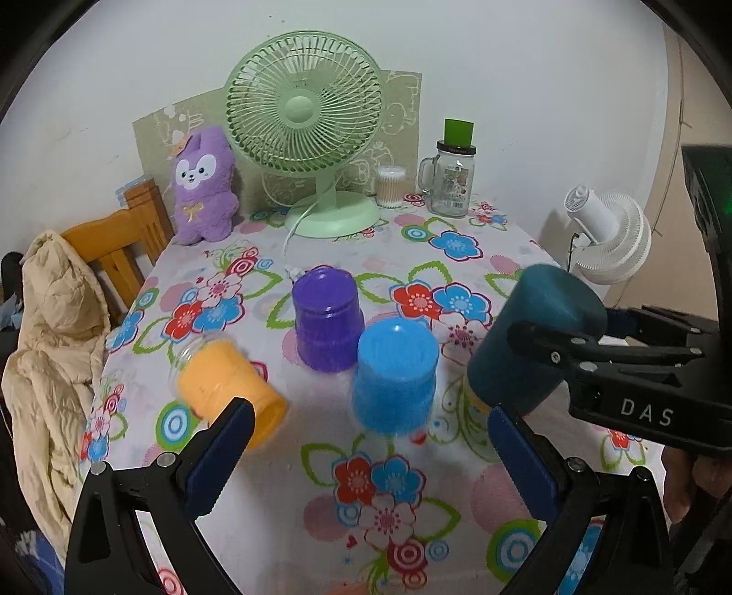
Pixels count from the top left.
- closest between pixel <255, 204> and pixel <368, 282>: Pixel <368, 282>.
- true distance pixel <255, 204> to pixel <223, 172>: 13 centimeters.
- pixel <223, 172> camera distance: 40 centimeters.
